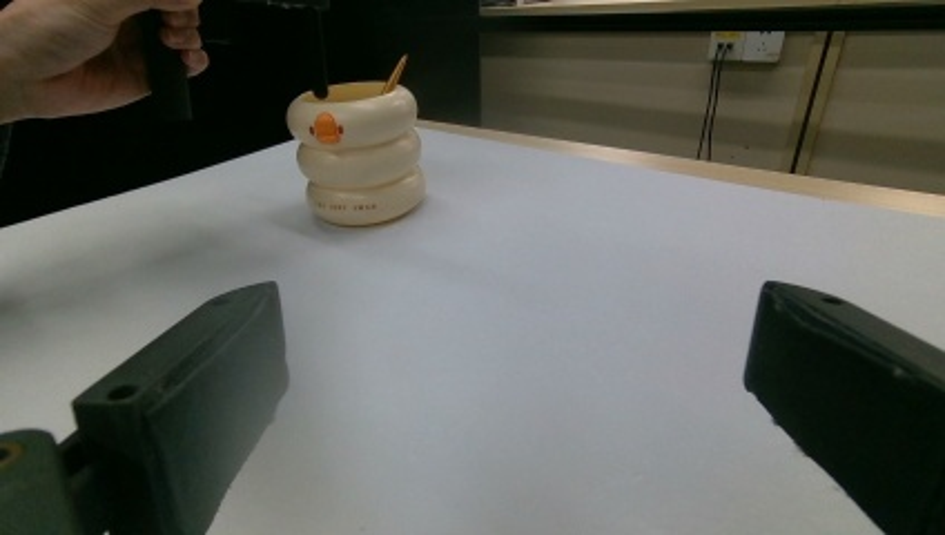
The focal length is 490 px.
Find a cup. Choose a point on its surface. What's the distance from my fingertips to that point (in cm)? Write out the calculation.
Where the fingertips would meet: pixel (510, 295), depth ≈ 11.2 cm
Cup: pixel (353, 128), depth ≈ 35.0 cm
Forward = object depth - fingertip depth = 35.0 - 11.2 = 23.8 cm
Right of the fingertips ≈ -9.5 cm
Down from the fingertips ≈ -10.7 cm
Distance = sqrt(forward^2 + right^2 + down^2) = sqrt(23.8^2 + (-9.5)^2 + (-10.7)^2) = 27.8 cm
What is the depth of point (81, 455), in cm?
5.7
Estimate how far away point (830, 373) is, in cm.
7.2
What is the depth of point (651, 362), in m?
0.240
